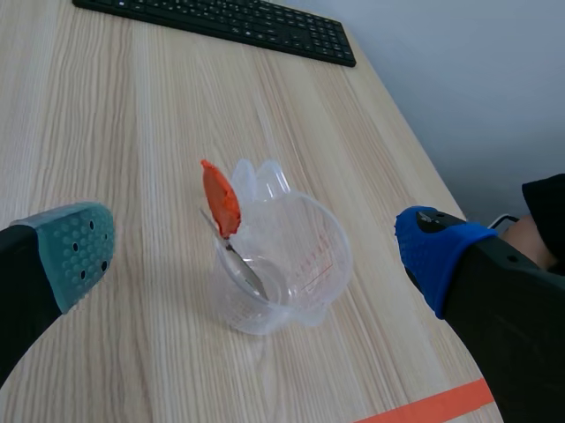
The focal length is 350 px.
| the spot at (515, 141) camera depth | 67.5cm. |
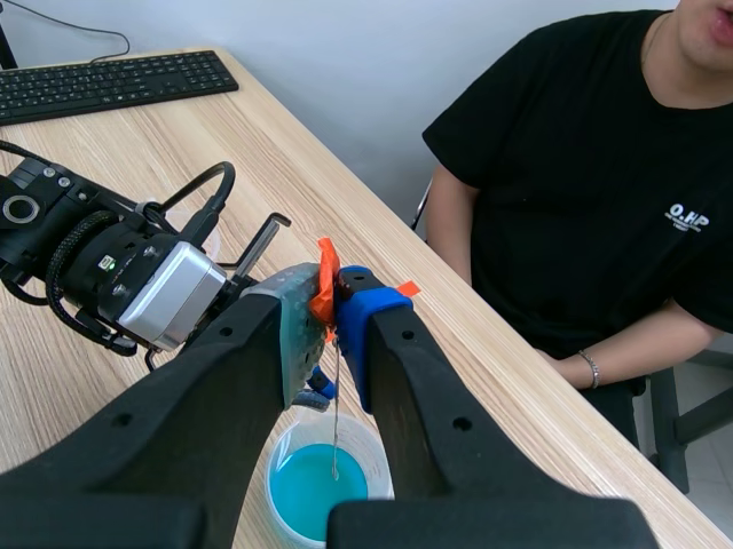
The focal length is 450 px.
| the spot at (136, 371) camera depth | 43.2cm. |
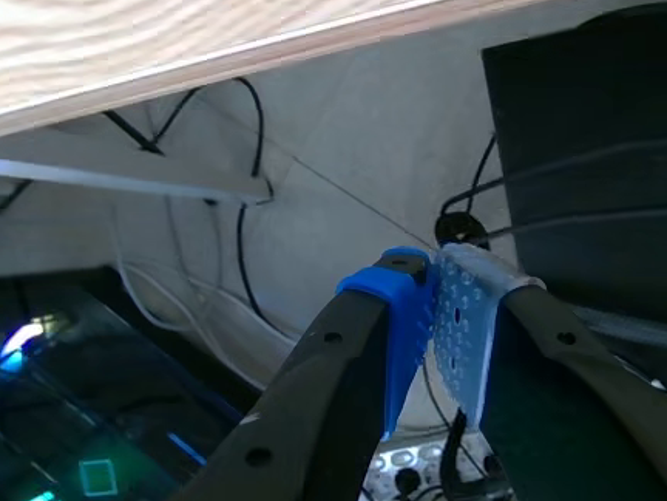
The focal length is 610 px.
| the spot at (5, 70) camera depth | 16.2cm. |
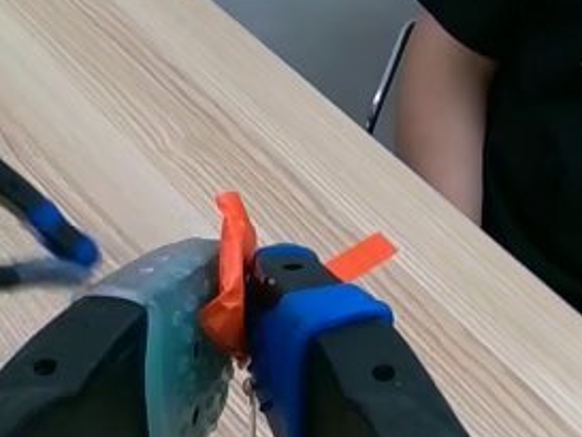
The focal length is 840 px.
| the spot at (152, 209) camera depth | 52.7cm. |
